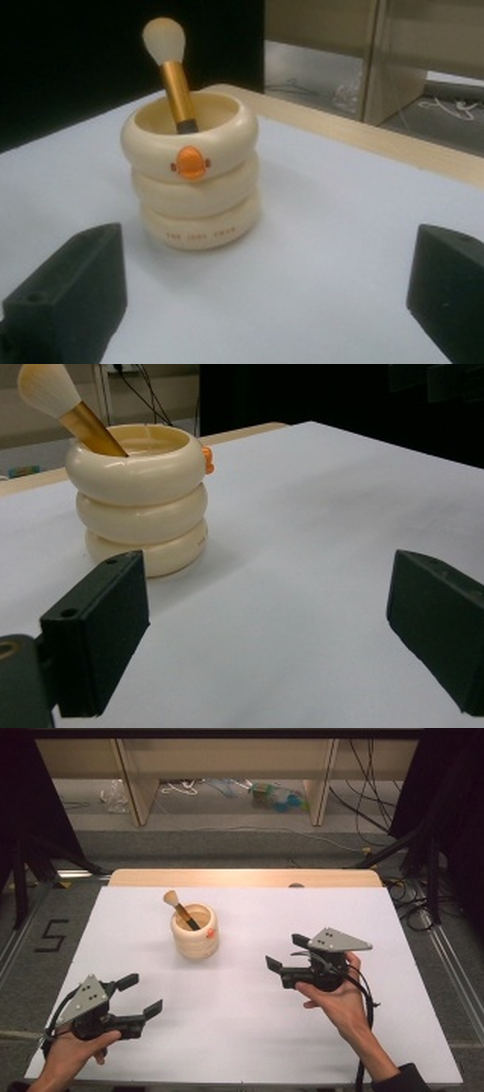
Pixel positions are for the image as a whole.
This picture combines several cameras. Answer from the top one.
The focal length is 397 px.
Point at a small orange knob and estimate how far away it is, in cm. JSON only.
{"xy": [188, 160], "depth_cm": 25.8}
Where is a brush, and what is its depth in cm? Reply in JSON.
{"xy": [171, 73], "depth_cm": 30.7}
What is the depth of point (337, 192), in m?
0.369
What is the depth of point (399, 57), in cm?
161.2
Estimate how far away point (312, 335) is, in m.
0.251
